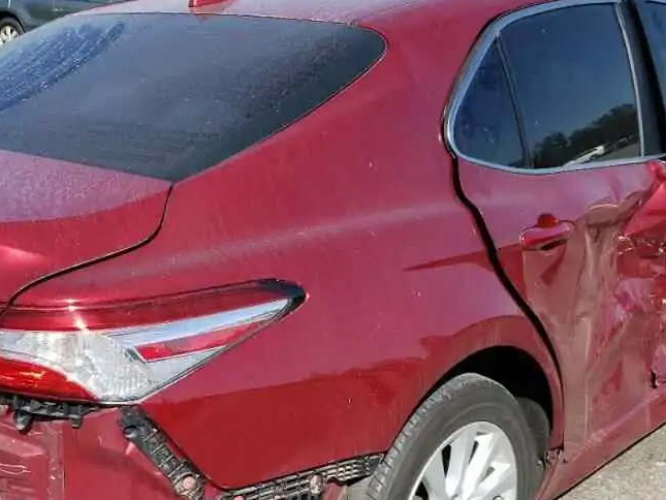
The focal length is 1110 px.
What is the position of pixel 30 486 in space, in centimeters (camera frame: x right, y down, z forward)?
(-61, 47, 218)

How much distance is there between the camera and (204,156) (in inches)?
98.6

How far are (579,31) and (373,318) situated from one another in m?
1.46

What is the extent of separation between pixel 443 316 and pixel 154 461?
81 cm

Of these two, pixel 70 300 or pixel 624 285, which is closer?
pixel 70 300

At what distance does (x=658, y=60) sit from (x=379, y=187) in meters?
1.52

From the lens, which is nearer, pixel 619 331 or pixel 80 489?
pixel 80 489

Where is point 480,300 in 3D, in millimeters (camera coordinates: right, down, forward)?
(358, 123, 2721)

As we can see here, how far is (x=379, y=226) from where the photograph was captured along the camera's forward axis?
8.42 feet

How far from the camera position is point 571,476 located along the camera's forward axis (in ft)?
10.9

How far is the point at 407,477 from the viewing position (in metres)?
2.56

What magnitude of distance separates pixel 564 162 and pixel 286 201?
1.04 m

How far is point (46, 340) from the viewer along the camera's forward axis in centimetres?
209

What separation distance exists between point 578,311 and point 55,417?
1.58m

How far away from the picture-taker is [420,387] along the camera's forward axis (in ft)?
8.36

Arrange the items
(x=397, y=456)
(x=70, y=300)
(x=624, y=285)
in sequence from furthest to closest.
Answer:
(x=624, y=285), (x=397, y=456), (x=70, y=300)

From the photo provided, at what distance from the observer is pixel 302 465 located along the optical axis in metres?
2.35

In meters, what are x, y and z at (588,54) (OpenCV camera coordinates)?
(0.77, -0.59, 3.45)

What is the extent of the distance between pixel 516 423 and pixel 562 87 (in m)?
1.01

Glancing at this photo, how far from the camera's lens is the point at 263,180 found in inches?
96.4

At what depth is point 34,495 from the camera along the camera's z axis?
219 cm

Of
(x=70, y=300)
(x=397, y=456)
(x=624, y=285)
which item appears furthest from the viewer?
(x=624, y=285)
